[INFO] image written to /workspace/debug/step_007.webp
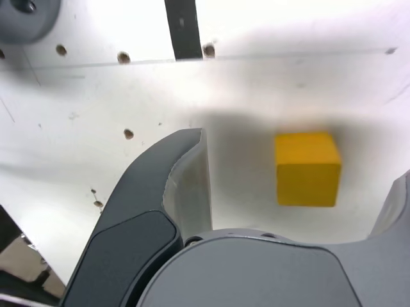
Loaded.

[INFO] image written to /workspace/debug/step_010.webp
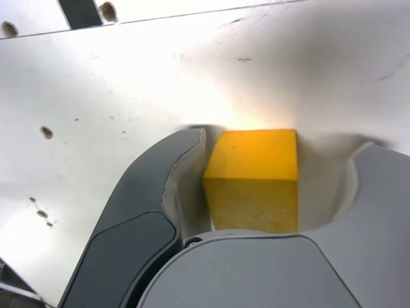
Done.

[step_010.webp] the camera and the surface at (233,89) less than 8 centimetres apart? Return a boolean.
false
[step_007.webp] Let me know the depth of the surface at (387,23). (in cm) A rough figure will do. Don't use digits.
fourteen centimetres
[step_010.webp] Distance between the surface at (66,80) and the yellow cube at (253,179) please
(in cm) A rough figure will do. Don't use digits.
twelve centimetres
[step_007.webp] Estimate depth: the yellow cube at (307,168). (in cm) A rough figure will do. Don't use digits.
sixteen centimetres
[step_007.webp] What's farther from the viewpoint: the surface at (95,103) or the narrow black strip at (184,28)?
the surface at (95,103)
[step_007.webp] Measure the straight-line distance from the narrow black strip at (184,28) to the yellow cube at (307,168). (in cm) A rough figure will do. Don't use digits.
twelve centimetres
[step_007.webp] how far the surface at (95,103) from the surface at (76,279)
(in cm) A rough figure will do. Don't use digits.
eighteen centimetres
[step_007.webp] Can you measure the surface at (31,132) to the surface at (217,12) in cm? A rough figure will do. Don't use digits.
twenty-one centimetres
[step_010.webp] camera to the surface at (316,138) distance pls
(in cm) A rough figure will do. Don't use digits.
thirteen centimetres
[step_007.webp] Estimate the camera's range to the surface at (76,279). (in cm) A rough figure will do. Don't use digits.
six centimetres
